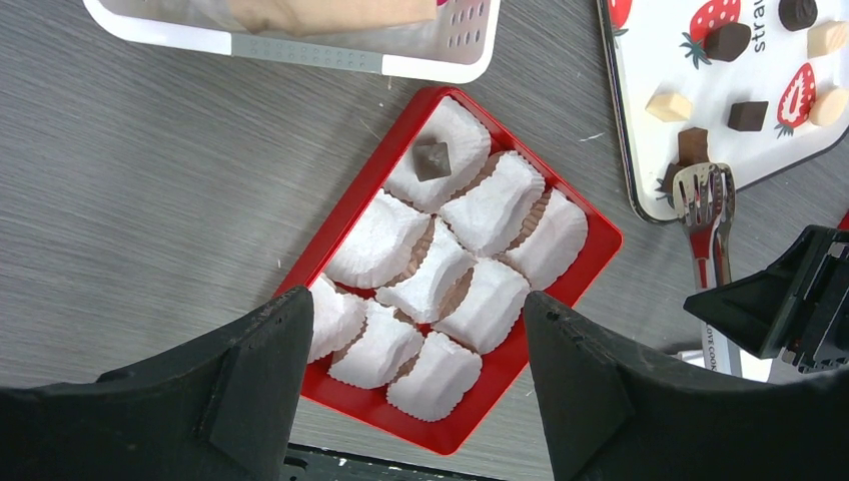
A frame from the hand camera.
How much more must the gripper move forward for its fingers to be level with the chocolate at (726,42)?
0.286 m

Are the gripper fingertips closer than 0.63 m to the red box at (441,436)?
yes

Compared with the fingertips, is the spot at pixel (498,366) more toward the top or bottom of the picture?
bottom

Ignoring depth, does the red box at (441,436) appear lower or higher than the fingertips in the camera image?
lower

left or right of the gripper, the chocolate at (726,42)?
right

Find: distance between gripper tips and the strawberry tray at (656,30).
0.354 m

